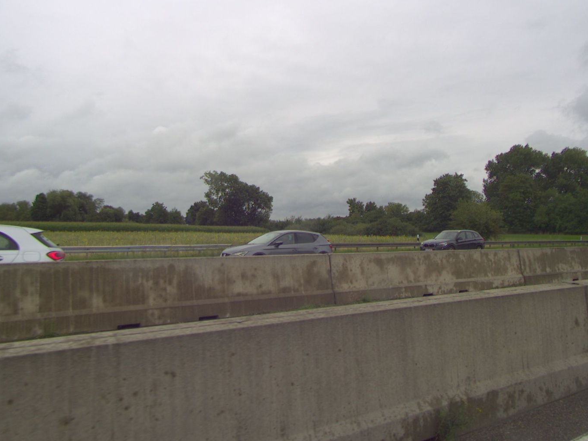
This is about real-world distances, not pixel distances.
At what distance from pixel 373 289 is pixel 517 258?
5.05m

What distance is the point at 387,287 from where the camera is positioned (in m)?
8.38

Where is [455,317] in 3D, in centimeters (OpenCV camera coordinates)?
(120, 70, 332)

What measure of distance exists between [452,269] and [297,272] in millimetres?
4166

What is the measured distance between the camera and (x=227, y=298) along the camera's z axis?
6.47 meters

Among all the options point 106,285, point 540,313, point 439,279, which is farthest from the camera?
point 439,279

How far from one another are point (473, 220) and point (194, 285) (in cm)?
8351

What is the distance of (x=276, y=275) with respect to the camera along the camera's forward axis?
7.04 meters

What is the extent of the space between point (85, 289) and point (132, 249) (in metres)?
2.25

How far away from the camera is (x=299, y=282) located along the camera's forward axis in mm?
7297

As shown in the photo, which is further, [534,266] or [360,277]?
[534,266]

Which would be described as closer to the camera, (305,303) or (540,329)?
(540,329)

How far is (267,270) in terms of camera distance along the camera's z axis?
275 inches

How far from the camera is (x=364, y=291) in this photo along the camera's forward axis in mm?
7987

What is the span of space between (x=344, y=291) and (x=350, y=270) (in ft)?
1.45

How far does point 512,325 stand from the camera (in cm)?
368

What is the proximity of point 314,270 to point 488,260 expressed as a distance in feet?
16.7

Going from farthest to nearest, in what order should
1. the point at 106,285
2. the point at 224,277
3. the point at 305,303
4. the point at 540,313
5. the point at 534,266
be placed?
the point at 534,266, the point at 305,303, the point at 224,277, the point at 106,285, the point at 540,313

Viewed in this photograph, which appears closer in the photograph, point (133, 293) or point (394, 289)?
point (133, 293)

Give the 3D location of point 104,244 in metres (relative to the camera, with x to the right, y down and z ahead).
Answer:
(-3.33, 0.41, 7.27)

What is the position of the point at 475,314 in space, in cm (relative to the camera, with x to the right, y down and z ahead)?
(139, 70, 344)

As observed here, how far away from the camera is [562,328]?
4167 millimetres

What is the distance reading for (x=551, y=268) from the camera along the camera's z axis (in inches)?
469
